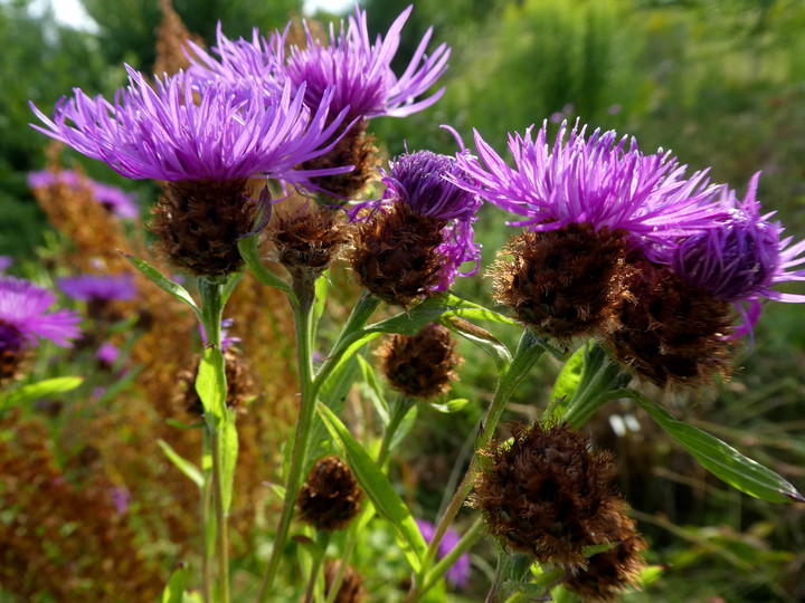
Has the green stem at 485,434 got more than 6.1cm of space between it and the camera? yes
Has the knapweed flower head at 416,229 got more than 18cm of space between it and the camera? no
Has the narrow lanceolate leaf at 719,456 got more than 18cm of space between it and the camera? no
Has the purple flower at 193,131 got more than 21cm of space between it and the camera? no
Has pixel 708,268 got more than 20cm of space between it and the camera? no
